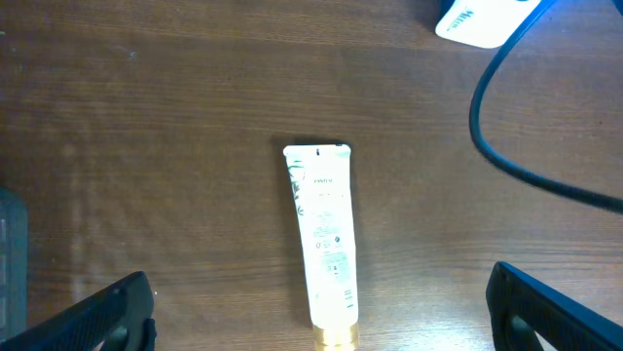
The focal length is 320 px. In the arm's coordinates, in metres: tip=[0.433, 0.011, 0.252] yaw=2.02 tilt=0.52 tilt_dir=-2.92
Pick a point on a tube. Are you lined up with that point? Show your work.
Tube: pixel (318, 162)
Spot straight below the gripper: (282, 218)
Error right in the picture ≈ 0.037 m
Error up in the picture ≈ 0.061 m
Picture right, in the arm's axes = (cos(yaw), sin(yaw)) = (cos(2.02), sin(2.02)) = (-0.434, 0.901)
Picture up, in the arm's axes = (-sin(yaw), cos(yaw)) = (-0.901, -0.434)
Move = error right * picture right + error up * picture up = 0.037 * (-0.434, 0.901) + 0.061 * (-0.901, -0.434) = (-0.071, 0.007) m
Goal = tip + move = (0.433, 0.011) + (-0.071, 0.007) = (0.362, 0.018) m
Length of the move = sqrt((-0.071)^2 + 0.007^2) = 0.071 m
Lined up (within 0.02 m)? 0.071 >= 0.02, so no
